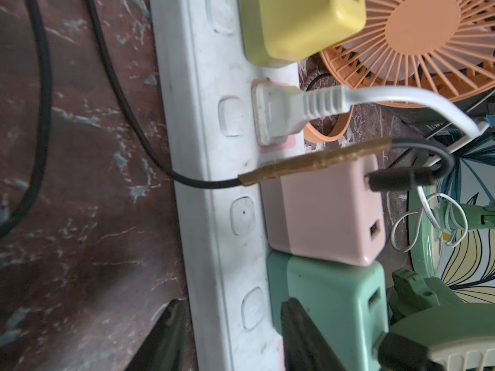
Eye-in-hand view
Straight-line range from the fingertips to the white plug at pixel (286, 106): 0.080 m.
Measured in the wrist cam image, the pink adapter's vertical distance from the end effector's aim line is 0.029 m up.
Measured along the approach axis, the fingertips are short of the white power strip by 0.047 m.
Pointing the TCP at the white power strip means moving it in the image up.
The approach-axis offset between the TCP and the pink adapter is 0.020 m.
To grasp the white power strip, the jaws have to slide left.
